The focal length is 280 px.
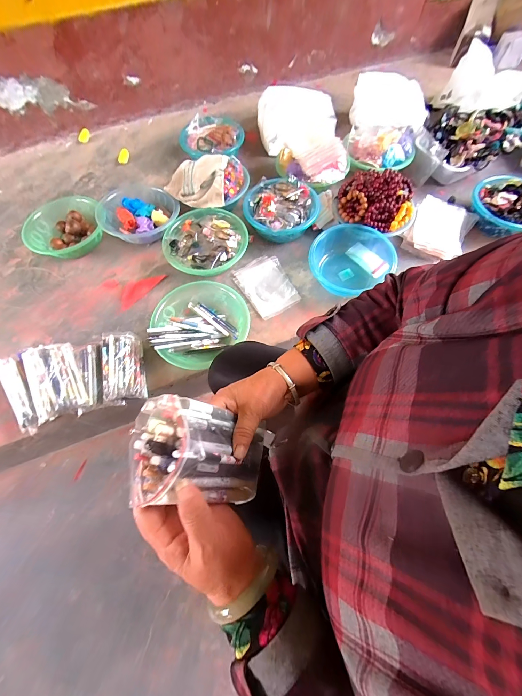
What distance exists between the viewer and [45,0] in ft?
2.95

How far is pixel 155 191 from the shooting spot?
35.54 inches

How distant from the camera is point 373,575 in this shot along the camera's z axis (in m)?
0.18

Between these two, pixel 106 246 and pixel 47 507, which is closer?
pixel 47 507

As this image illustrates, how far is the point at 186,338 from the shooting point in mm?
687

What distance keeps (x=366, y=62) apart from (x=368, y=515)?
190.6 centimetres

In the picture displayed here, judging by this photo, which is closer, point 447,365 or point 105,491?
point 447,365

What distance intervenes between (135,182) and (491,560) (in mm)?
1270

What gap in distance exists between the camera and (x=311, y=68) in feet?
4.32

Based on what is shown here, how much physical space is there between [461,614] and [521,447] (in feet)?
0.29

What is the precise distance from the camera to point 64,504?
0.77 m

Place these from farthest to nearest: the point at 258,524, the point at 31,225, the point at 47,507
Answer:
the point at 31,225 → the point at 47,507 → the point at 258,524

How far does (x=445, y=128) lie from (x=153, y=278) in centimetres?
107.9

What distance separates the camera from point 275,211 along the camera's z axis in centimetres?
81.3

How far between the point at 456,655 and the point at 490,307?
19.3 cm

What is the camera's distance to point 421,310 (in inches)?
11.74

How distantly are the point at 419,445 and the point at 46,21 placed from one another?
1611mm

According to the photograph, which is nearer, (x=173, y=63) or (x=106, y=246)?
(x=106, y=246)

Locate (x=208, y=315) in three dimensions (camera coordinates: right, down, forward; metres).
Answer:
(-0.141, -0.088, 0.740)

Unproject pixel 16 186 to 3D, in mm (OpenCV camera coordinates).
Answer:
(-933, -618, 1055)

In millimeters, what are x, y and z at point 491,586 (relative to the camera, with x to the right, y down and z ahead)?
(101, 105, 122)

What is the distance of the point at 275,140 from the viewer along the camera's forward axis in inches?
39.51

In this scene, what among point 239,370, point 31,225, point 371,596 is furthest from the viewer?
point 31,225
